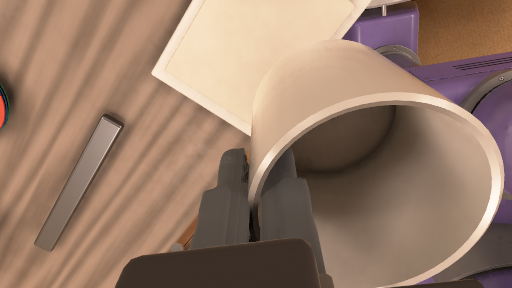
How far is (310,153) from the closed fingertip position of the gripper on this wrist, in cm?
6.0

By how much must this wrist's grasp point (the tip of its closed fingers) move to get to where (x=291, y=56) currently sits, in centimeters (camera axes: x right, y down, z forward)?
(1.6, -5.6, 1.4)

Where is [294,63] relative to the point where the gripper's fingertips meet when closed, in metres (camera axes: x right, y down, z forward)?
(0.016, -0.050, 0.002)

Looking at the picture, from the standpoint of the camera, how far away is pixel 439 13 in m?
1.217

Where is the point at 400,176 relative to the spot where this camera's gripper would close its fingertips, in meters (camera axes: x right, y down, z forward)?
(0.073, 0.004, 0.021)

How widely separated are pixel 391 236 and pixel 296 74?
0.286 feet

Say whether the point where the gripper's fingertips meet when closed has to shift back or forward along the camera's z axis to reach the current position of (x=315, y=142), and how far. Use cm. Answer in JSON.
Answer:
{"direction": "forward", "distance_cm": 4.7}

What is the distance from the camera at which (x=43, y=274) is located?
78.0 centimetres

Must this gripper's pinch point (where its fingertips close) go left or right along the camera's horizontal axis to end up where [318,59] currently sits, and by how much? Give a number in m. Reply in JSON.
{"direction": "right", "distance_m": 0.025}

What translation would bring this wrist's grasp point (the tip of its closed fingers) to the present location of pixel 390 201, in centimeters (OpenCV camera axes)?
(6.7, 1.7, 1.7)

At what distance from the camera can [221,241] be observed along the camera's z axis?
0.331ft

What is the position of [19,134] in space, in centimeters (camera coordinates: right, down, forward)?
(-42.1, -1.7, 61.2)

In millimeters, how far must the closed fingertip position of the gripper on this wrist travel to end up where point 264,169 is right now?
45

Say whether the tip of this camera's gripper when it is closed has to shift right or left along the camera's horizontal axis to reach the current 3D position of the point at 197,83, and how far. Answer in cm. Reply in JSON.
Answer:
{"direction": "left", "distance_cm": 9.4}

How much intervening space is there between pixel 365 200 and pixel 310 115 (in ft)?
0.325

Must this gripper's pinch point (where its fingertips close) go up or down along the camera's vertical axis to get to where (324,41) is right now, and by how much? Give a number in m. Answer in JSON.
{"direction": "up", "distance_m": 0.065}

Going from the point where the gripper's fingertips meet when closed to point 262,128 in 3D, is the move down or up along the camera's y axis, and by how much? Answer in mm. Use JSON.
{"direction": "up", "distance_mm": 19}

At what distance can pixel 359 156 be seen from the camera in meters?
0.210

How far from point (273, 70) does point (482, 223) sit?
0.112 m

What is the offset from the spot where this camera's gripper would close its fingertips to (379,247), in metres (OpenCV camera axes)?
(0.055, 0.035, 0.001)
